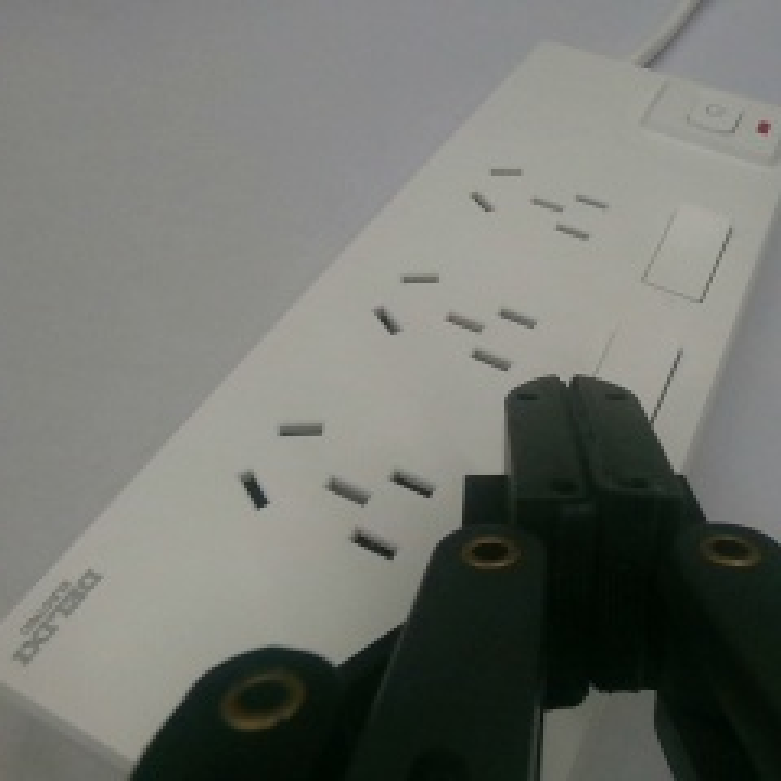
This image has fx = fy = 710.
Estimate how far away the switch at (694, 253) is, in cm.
15.8
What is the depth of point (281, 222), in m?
0.199
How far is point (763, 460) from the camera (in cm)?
16.3
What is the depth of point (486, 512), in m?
0.086
